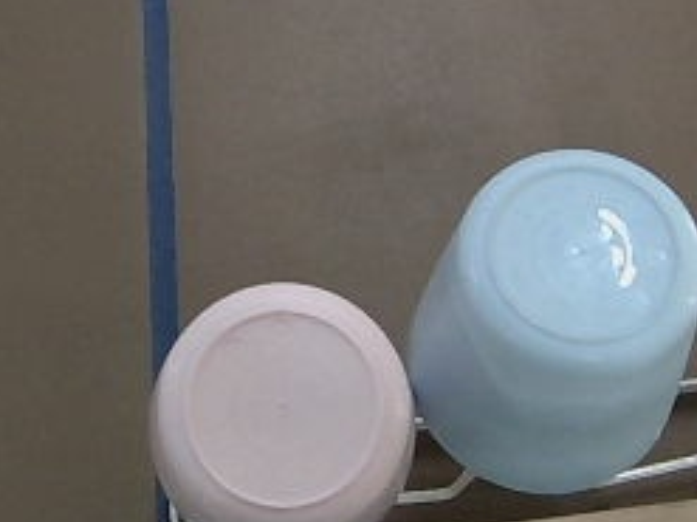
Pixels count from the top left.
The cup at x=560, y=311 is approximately 63 mm in width.
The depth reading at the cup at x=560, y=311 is 297 mm.
